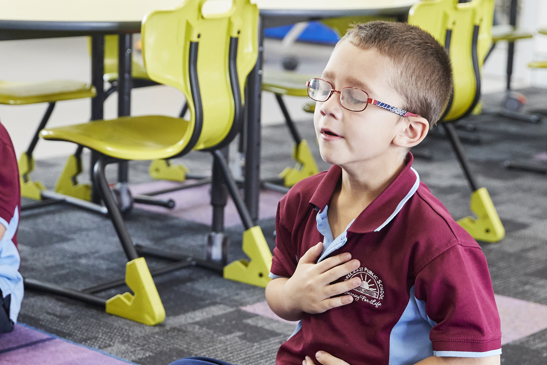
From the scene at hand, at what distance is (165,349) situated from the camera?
2063mm

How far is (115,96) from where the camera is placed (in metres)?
4.26

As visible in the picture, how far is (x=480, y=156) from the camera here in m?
4.18

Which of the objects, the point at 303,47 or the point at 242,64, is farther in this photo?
the point at 303,47

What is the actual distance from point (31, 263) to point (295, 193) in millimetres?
1308

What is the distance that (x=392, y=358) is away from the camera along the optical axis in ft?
4.49

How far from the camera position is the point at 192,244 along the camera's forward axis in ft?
9.28

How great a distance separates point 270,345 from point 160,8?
94 centimetres

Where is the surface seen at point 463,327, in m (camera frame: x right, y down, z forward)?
(0.24, 0.18, 1.29)

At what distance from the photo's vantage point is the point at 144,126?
8.30 feet

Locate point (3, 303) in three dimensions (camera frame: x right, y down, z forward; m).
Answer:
(-0.54, 0.24, 2.03)

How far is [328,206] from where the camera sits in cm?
145

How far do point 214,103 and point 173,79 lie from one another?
0.12m

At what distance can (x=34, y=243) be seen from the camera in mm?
2776

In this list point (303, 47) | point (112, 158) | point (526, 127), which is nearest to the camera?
point (112, 158)

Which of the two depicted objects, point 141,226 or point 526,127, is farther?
point 526,127

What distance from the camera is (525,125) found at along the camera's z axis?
487 centimetres

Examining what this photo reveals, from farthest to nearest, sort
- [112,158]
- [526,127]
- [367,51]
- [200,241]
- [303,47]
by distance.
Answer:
[303,47] → [526,127] → [200,241] → [112,158] → [367,51]

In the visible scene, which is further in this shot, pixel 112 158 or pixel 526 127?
pixel 526 127

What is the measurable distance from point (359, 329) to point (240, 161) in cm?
208

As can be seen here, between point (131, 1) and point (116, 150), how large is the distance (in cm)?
65

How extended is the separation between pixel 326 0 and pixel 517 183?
4.07 feet

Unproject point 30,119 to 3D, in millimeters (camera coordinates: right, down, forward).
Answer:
(-1050, -272, 4458)
